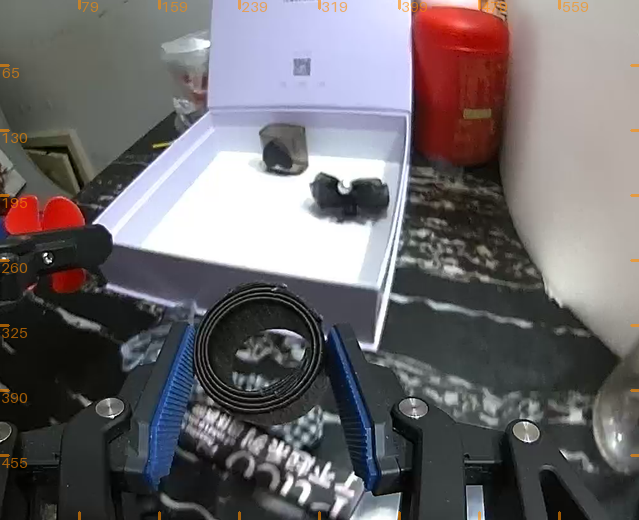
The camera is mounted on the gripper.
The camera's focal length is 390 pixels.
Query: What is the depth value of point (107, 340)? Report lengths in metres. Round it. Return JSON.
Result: {"result_m": 0.26}
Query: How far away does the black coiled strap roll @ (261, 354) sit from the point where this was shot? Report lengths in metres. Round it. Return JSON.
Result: {"result_m": 0.25}
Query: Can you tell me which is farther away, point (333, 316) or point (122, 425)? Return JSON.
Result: {"result": "point (333, 316)"}
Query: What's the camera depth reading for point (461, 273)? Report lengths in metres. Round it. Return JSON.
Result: {"result_m": 0.29}
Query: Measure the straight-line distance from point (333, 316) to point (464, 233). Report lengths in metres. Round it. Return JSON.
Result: {"result_m": 0.15}
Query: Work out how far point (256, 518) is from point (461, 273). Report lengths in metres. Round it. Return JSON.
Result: {"result_m": 0.22}
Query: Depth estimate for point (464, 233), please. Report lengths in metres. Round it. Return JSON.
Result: {"result_m": 0.32}
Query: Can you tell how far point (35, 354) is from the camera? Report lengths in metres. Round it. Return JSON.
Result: {"result_m": 0.25}
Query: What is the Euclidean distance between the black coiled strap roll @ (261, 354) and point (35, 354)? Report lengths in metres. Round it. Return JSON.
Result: {"result_m": 0.19}
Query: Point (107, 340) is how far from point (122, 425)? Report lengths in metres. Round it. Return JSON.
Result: {"result_m": 0.23}
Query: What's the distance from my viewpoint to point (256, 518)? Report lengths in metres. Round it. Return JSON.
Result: {"result_m": 0.17}
